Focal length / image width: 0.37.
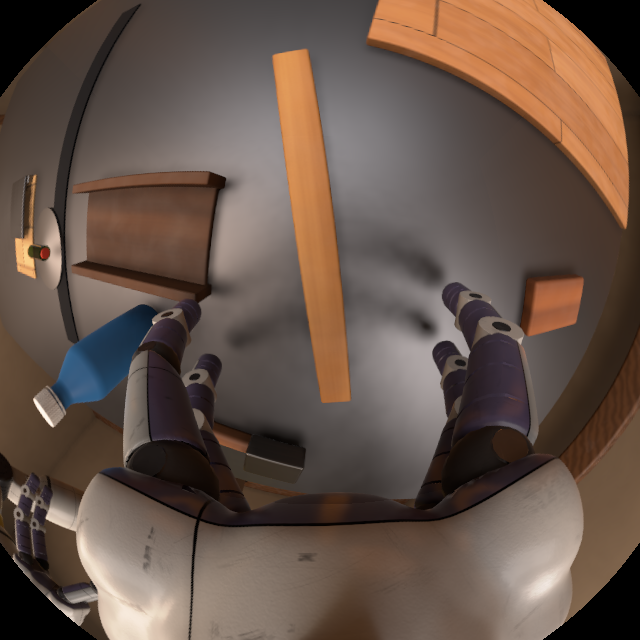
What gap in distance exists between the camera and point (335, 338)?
0.23 metres

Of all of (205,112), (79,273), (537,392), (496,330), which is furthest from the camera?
(537,392)

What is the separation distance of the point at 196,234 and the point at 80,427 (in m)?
3.08

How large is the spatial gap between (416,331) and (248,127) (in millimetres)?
264

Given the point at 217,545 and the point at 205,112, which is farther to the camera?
the point at 205,112

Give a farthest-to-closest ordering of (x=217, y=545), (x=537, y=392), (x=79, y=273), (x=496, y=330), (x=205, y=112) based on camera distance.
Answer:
(x=537, y=392) > (x=79, y=273) > (x=205, y=112) > (x=496, y=330) > (x=217, y=545)

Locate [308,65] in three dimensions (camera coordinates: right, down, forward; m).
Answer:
(-0.010, -0.229, 0.121)

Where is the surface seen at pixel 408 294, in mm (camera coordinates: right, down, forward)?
(86, -25, 217)

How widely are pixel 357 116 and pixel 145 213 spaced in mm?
233

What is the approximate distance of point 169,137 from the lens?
0.16 metres

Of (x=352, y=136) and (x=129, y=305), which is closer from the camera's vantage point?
(x=352, y=136)

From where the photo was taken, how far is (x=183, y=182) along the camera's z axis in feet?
0.50

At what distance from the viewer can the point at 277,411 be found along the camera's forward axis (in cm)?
28.5

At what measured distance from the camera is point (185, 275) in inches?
8.32

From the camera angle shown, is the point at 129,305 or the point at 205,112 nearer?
the point at 205,112

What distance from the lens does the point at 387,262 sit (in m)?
0.21

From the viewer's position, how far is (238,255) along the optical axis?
0.689 ft

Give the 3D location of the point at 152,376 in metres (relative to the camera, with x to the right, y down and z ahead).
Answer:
(-0.069, 0.023, 0.078)

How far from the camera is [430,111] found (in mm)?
142

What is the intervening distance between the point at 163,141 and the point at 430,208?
285 mm

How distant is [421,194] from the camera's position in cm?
17.9

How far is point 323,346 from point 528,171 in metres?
0.31

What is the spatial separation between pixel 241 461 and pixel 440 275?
412 mm
